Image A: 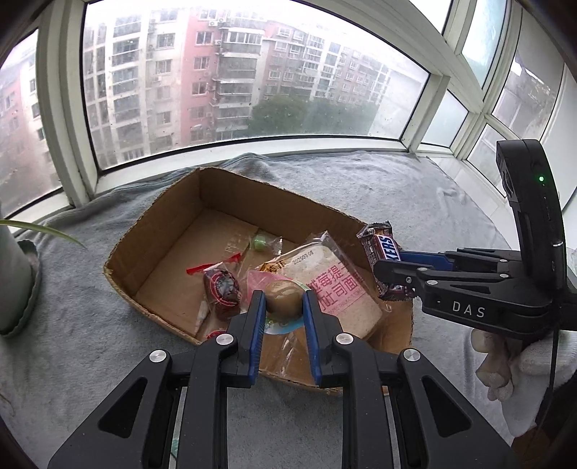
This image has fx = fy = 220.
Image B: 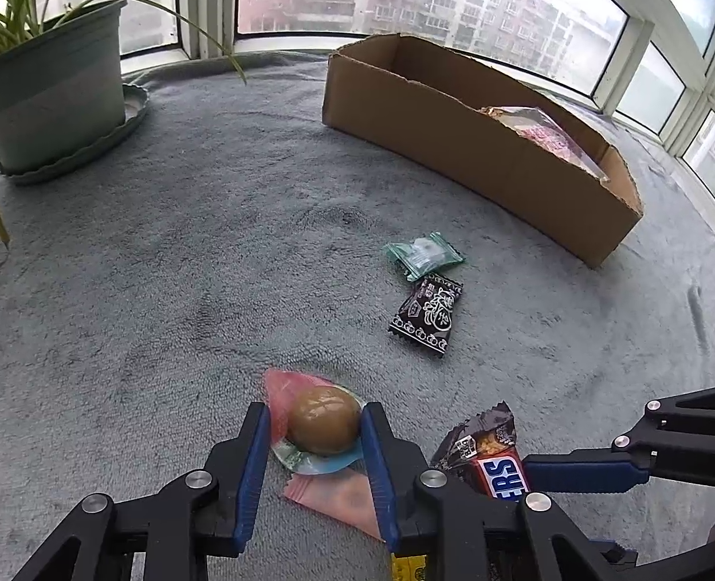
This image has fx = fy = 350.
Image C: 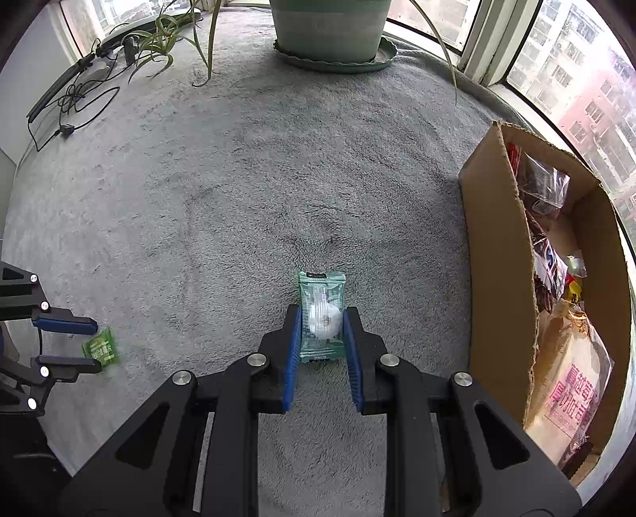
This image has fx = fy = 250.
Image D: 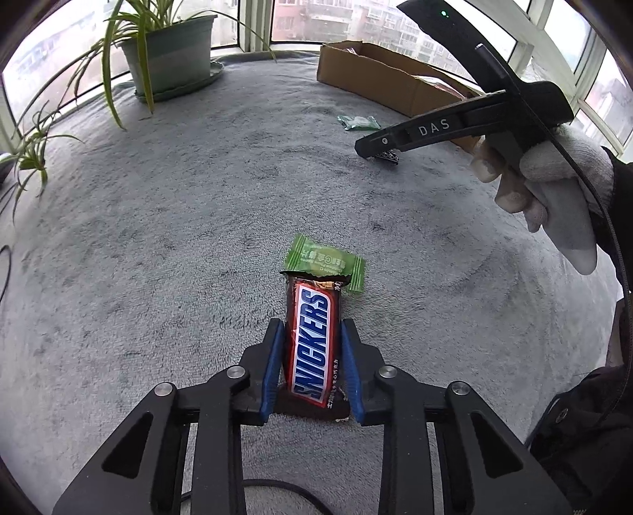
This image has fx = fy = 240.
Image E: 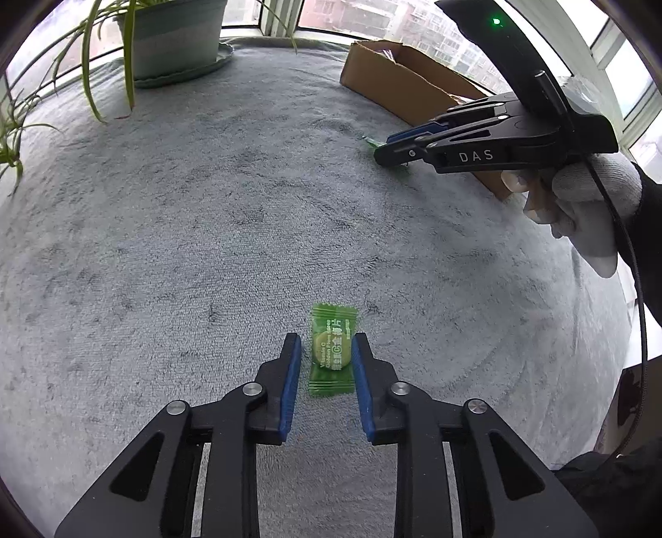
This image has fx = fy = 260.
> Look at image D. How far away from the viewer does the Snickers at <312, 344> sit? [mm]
The camera is 103 mm from the Snickers at <312, 344>.
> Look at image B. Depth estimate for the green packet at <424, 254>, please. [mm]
It's about 185 mm away.
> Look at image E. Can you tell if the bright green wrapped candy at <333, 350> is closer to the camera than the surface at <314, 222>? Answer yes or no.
Yes.
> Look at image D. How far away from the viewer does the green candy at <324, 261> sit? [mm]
Its depth is about 142 mm.
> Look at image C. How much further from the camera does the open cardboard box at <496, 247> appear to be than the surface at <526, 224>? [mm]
I'd say 26 mm.
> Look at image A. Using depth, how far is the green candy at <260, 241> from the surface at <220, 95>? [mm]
I get 247 mm.
